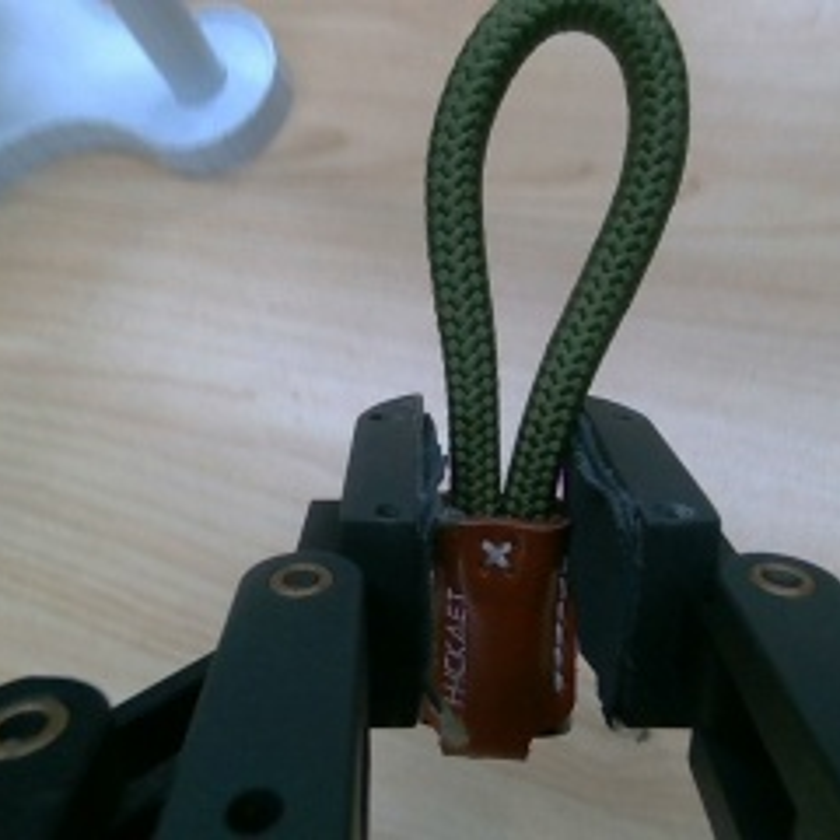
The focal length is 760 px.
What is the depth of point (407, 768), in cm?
20.1
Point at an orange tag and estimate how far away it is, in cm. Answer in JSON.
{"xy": [502, 698], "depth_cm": 9.0}
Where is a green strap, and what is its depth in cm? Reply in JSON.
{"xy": [491, 64], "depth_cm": 7.7}
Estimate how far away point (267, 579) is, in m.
0.071
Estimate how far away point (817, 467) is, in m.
0.203
